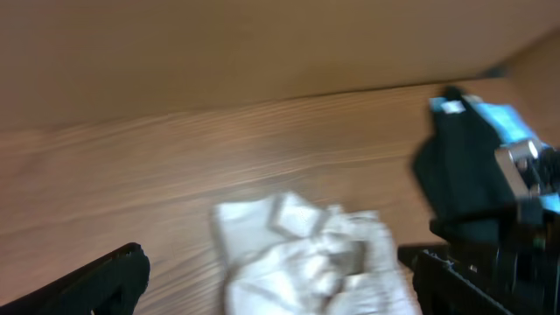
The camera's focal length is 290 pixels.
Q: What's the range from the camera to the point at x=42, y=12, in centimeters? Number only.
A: 27.7
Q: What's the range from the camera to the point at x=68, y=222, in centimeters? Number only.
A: 42.4
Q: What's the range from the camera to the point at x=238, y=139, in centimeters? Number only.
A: 54.2
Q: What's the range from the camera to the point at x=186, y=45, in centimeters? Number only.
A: 37.0
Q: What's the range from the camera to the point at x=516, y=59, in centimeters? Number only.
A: 72.5
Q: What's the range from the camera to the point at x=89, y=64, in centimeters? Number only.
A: 35.8
